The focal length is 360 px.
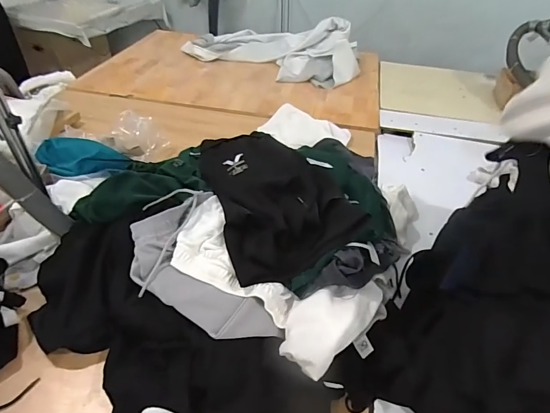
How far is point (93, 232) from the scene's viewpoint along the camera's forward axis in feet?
2.179

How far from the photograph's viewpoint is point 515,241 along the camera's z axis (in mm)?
497

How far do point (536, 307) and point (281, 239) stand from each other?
1.183ft

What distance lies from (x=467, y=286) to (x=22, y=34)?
275.5cm

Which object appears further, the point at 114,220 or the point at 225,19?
the point at 225,19

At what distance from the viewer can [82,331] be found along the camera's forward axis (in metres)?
0.603

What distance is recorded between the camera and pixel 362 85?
145.9 centimetres

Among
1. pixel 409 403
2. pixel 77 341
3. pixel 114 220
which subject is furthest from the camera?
pixel 114 220

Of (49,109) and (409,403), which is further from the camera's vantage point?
(49,109)

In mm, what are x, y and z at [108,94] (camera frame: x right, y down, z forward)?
(-645, -434, 1377)

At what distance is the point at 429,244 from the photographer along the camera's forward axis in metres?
0.805

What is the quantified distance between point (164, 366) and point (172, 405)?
0.183 ft

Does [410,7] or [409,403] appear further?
[410,7]

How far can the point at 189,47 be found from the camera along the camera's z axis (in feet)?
5.459

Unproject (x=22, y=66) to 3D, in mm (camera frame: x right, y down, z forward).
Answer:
(-1495, -831, 2103)

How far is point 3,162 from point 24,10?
7.049ft

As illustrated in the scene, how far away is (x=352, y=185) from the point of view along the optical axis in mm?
817

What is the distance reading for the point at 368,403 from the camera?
1.813 feet

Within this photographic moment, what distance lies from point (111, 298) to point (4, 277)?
289mm

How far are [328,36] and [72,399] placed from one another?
1.589m

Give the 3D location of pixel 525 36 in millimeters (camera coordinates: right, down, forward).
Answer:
(933, -632, 1322)

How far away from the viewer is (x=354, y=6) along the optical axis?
7.498 ft

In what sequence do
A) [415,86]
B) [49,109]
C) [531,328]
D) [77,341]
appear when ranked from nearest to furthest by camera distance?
1. [531,328]
2. [77,341]
3. [49,109]
4. [415,86]
